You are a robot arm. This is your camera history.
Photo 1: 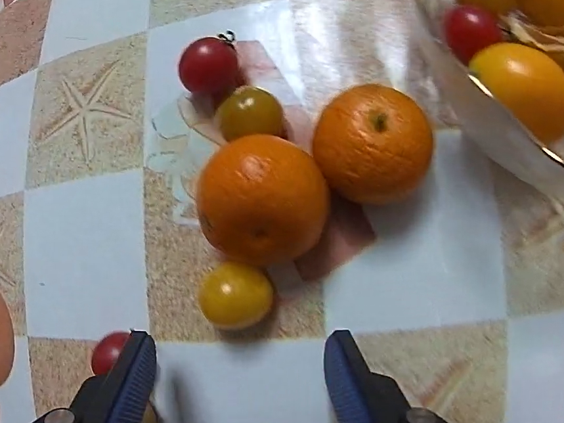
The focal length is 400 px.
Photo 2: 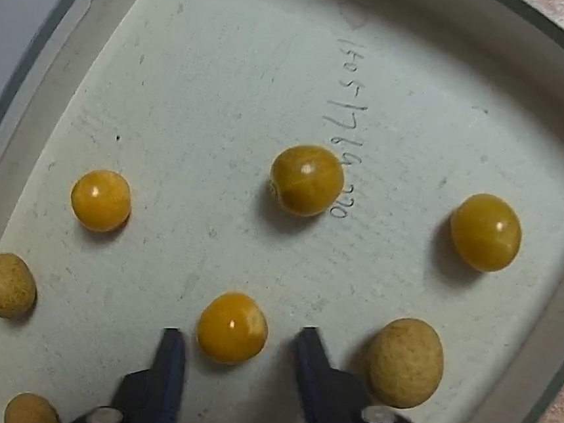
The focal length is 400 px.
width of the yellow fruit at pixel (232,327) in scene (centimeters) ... 2
